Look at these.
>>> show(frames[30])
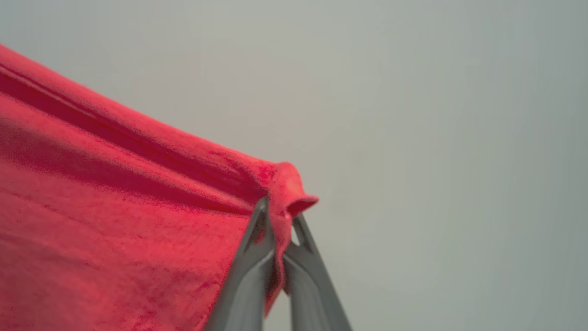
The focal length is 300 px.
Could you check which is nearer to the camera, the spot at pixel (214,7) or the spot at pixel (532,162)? the spot at pixel (532,162)
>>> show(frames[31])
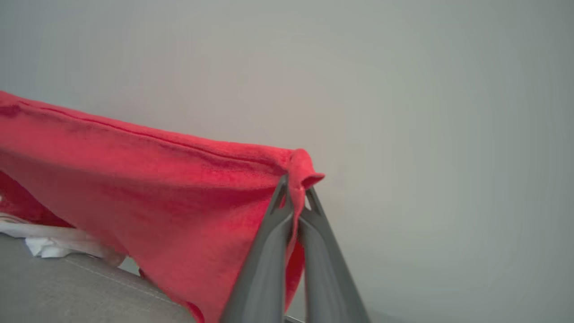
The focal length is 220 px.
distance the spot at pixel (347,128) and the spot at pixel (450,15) 143 mm
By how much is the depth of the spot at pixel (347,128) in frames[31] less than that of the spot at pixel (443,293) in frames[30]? 113 mm
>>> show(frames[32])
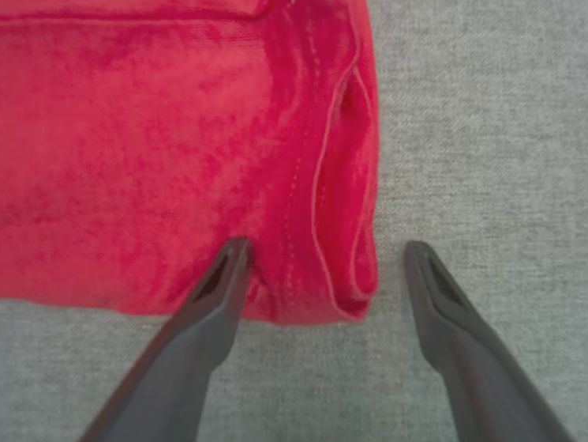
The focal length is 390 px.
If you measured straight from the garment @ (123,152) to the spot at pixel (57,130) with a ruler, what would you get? 18 mm
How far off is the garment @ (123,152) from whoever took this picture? 99 mm
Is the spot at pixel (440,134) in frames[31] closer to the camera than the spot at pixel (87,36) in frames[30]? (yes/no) yes
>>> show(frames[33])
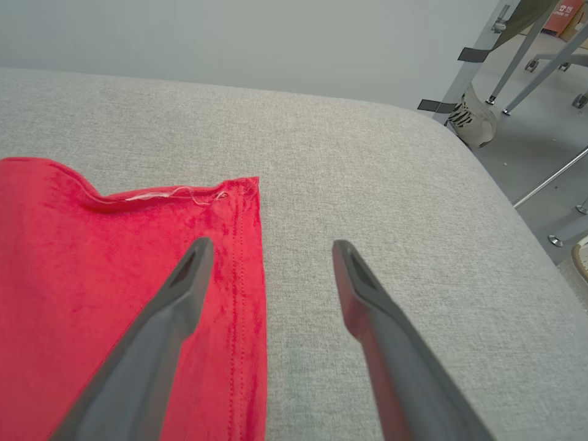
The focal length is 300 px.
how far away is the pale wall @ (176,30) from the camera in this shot 452 mm
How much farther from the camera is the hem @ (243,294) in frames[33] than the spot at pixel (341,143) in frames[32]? 69 mm
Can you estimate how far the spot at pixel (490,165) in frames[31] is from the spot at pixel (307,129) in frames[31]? 179 mm
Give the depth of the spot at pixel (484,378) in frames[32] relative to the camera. 66 mm
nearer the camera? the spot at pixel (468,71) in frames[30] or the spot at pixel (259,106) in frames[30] the spot at pixel (468,71) in frames[30]
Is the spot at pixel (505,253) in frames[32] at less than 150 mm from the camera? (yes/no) yes
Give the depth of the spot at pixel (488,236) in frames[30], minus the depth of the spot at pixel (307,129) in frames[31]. 70 mm
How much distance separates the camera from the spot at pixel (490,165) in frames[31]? 204 mm
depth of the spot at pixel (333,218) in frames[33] 226 mm
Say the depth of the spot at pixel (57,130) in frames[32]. 99 mm
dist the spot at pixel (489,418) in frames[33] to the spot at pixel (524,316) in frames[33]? 82 mm
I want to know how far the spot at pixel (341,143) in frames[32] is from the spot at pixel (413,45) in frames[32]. 36 mm
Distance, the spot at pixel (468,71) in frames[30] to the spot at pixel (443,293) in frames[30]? 235 mm
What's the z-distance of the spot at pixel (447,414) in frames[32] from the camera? 96 mm
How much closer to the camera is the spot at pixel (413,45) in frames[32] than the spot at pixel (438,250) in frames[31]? 161 mm
